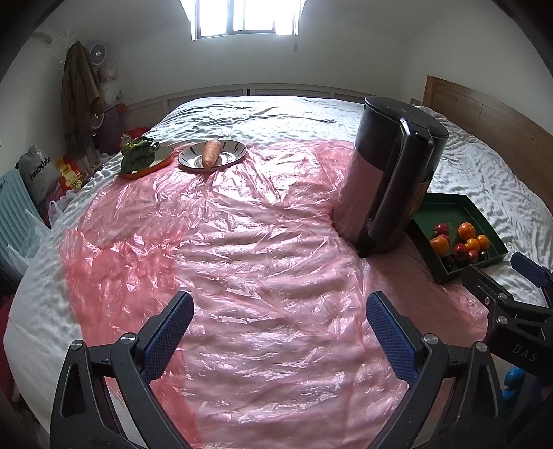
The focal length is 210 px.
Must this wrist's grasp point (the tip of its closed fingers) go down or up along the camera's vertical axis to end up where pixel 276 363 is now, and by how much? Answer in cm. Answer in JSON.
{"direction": "down", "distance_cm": 9.5}

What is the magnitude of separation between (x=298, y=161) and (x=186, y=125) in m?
0.58

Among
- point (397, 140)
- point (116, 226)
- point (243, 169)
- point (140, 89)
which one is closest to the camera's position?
point (397, 140)

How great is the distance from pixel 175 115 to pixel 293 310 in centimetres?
121.9

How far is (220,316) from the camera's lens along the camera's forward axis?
0.22 meters

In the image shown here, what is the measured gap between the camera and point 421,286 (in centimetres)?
25.9

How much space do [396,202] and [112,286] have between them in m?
0.39

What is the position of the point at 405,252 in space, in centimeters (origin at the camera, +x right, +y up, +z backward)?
(22.9, -3.5, -33.0)

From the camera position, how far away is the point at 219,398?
152 mm

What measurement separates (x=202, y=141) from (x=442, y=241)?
2.292ft

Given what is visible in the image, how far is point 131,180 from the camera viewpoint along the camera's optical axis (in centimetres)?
44.9

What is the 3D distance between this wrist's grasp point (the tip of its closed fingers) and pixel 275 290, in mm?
128

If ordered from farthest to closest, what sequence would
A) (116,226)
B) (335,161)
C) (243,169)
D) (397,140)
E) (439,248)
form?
(335,161)
(243,169)
(116,226)
(439,248)
(397,140)

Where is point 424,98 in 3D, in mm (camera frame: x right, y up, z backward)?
(1282, 1176, -1237)

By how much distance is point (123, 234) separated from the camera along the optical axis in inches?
12.40

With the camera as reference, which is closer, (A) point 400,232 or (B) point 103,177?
(A) point 400,232

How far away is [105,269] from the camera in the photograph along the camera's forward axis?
0.828ft

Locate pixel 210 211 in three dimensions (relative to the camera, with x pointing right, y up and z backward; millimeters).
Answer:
(-120, 38, -366)

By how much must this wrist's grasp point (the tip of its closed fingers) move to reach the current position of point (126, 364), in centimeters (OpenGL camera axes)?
(-5.1, -1.0, 8.3)

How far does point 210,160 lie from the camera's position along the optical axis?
1.495ft

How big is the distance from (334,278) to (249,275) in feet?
0.37

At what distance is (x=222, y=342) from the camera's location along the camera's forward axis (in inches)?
7.81

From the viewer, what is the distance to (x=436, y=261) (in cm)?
28.6

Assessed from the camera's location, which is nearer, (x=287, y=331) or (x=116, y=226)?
(x=287, y=331)

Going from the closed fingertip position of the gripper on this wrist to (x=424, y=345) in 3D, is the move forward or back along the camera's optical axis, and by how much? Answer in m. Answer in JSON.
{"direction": "back", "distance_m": 0.071}

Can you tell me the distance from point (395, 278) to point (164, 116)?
2320mm

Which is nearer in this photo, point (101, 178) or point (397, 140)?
point (397, 140)
